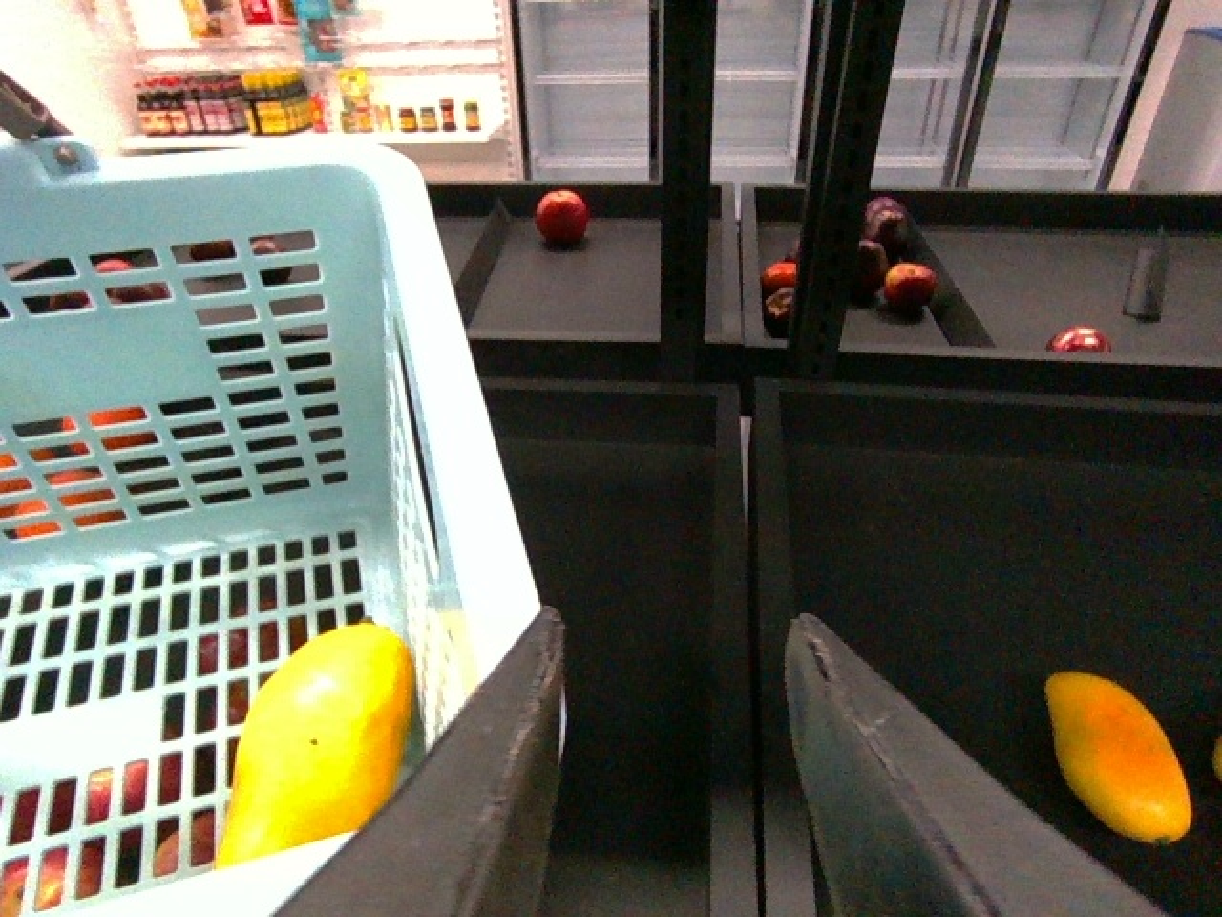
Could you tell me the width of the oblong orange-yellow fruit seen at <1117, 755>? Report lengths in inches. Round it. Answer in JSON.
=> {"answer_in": 3}
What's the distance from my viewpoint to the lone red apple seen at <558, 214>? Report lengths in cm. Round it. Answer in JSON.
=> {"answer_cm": 143}
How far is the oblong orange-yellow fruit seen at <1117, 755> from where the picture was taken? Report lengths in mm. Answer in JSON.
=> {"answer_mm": 483}
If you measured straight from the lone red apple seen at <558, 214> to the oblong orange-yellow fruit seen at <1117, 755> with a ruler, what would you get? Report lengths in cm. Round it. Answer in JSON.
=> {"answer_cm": 123}
